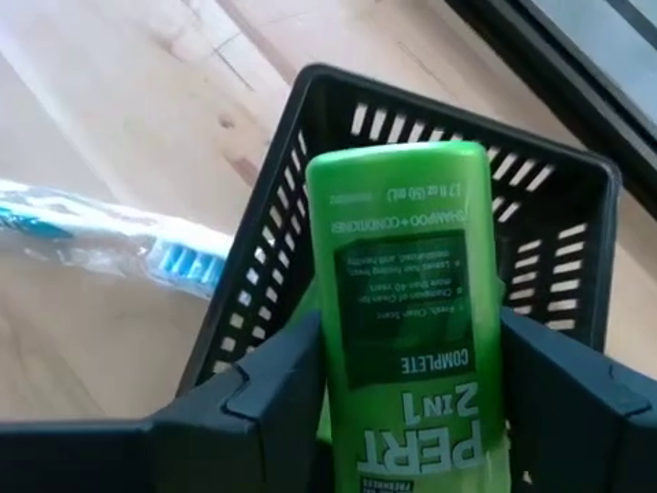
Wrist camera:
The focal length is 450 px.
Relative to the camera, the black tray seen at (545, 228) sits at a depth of 16.1 cm.
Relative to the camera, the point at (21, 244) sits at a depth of 17.3 cm.
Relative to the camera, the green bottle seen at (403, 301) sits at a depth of 8.2 cm.
